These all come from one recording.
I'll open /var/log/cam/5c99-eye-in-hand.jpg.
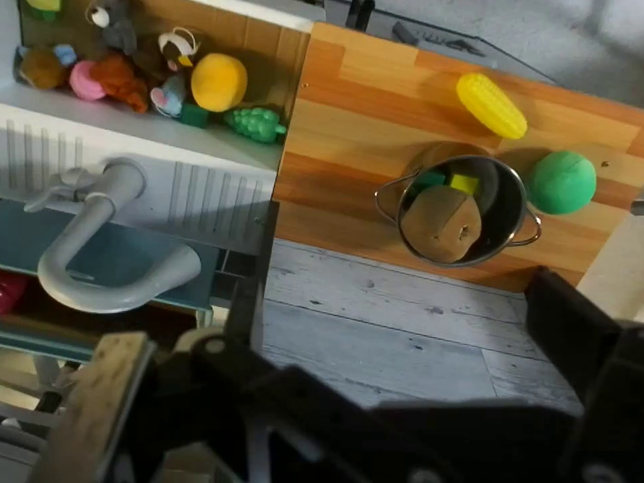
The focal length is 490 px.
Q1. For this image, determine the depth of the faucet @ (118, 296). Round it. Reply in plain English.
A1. Approximately 39 centimeters.

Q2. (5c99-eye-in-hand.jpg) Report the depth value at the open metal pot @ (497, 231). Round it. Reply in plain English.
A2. The depth is 54 centimeters.

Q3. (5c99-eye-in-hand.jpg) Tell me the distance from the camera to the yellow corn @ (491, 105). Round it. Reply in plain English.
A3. 48 centimeters or so.

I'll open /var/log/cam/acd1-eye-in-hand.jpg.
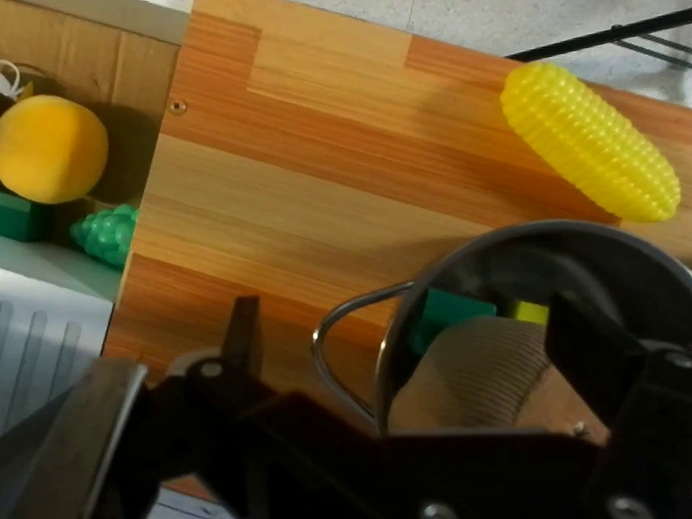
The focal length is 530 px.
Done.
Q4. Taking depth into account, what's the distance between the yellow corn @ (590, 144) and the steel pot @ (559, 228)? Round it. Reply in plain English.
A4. Close to 4 centimeters.

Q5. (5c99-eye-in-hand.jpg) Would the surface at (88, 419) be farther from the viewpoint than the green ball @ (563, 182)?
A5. No

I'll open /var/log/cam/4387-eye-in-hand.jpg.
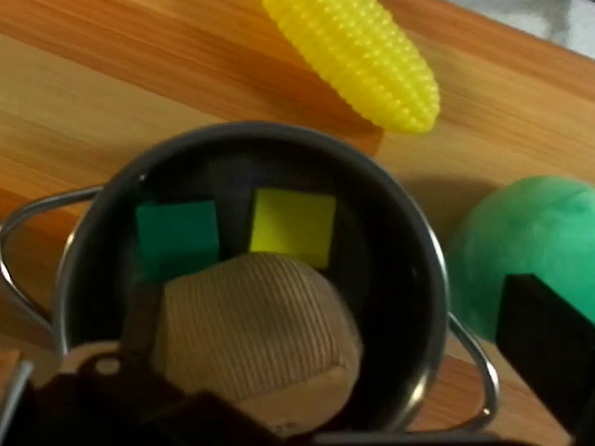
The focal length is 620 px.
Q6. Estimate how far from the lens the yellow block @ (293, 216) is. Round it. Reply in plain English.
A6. The yellow block @ (293, 216) sits about 23 centimeters away.

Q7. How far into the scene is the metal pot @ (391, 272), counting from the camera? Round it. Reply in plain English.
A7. Maybe 23 centimeters.

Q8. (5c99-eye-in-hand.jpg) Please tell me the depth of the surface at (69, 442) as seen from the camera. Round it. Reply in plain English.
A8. I'd estimate 8 centimeters.

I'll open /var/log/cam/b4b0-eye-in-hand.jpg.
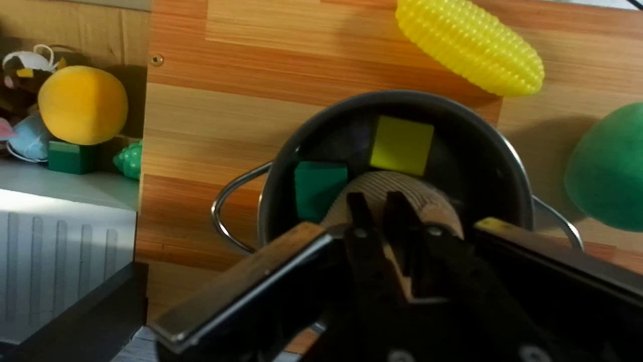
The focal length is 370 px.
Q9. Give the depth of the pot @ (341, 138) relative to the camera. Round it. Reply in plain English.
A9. Close to 20 centimeters.

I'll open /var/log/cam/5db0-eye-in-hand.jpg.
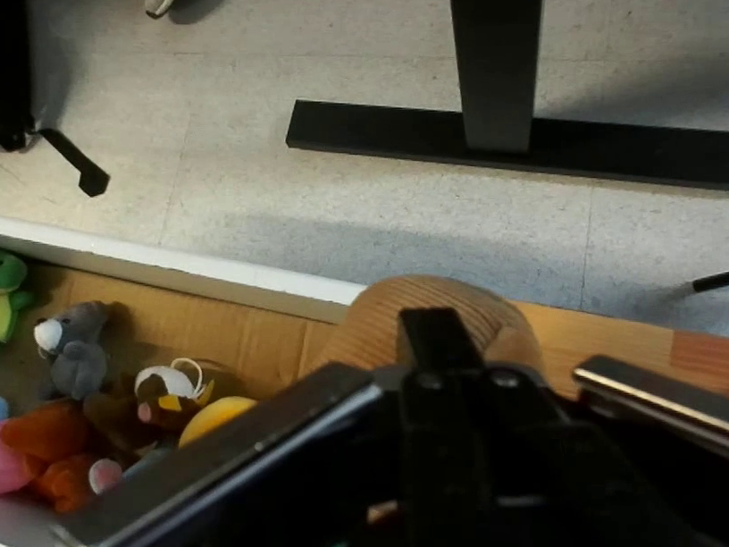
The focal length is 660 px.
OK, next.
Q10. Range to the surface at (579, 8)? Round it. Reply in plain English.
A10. About 99 centimeters from the camera.

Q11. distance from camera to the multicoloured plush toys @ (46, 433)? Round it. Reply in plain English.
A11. 38 centimeters or so.

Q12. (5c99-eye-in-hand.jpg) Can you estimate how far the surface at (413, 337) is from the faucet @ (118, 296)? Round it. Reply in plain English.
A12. It comes to 30 centimeters.

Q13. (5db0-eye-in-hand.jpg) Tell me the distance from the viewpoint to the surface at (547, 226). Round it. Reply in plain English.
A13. Depth: 89 centimeters.

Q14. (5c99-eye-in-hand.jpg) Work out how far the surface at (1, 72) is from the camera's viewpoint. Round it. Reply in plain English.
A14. Looks like 54 centimeters.

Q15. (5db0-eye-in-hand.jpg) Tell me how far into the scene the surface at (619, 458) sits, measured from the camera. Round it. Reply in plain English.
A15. The depth is 10 centimeters.

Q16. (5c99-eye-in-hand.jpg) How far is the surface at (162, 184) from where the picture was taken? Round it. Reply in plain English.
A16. It's 57 centimeters away.

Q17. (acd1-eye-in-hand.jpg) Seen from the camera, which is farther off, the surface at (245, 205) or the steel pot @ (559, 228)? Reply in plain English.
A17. The surface at (245, 205) sits farther back.

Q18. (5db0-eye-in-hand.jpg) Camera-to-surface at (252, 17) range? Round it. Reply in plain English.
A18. Roughly 108 centimeters.

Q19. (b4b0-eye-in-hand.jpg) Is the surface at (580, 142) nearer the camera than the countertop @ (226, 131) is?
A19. Yes

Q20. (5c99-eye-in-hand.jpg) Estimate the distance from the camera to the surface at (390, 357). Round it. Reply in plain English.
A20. I'd say 49 centimeters.

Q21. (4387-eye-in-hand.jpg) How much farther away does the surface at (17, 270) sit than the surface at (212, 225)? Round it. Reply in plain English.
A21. 5 centimeters, approximately.

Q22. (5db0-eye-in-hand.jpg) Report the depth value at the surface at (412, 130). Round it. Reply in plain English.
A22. It's 95 centimeters away.

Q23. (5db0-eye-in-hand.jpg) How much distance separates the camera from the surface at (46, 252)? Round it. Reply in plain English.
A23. That's 40 centimeters.

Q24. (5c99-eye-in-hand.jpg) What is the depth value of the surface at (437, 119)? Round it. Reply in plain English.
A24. 53 centimeters or so.

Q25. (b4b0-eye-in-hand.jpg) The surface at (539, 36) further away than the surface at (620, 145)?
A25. Yes

